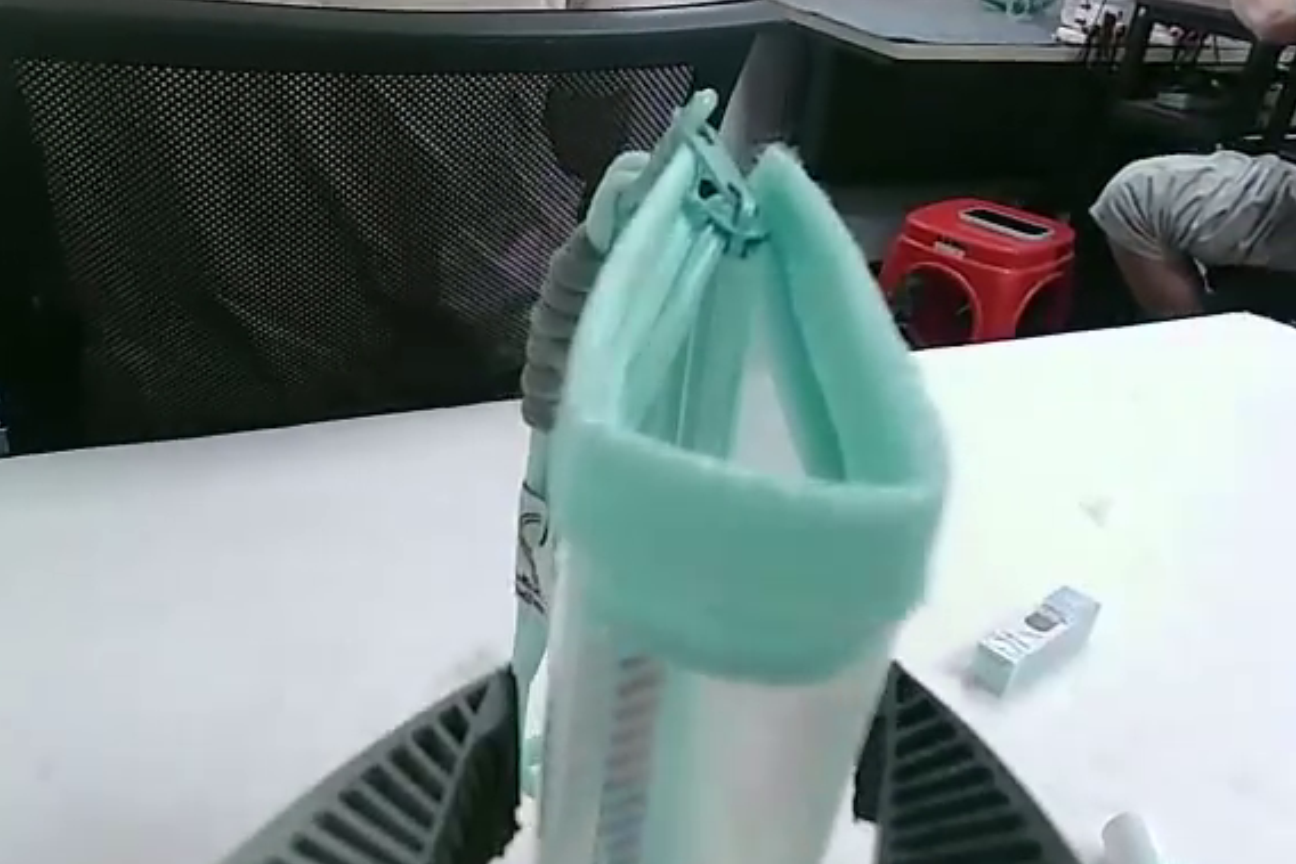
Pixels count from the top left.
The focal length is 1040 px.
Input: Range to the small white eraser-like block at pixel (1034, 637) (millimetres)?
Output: 309 mm
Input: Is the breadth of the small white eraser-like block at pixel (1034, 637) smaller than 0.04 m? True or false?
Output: True
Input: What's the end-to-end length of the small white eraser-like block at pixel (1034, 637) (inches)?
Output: 1.8 in
